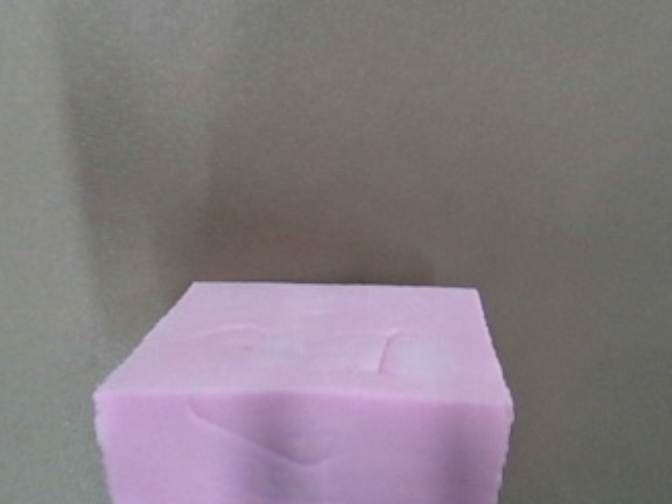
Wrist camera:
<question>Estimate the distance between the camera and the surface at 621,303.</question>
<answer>~6.9in</answer>
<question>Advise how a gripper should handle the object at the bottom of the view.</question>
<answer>Grip it gently by opposite sides, as it looks soft and could dent.</answer>
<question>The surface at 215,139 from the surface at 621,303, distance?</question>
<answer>~3.8in</answer>
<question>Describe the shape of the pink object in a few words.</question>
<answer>a rectangular block</answer>
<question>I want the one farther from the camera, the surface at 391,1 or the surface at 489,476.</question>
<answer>the surface at 391,1</answer>
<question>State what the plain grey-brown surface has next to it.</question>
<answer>a pink block</answer>
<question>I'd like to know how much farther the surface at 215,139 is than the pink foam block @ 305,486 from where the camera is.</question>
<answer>~2.1in</answer>
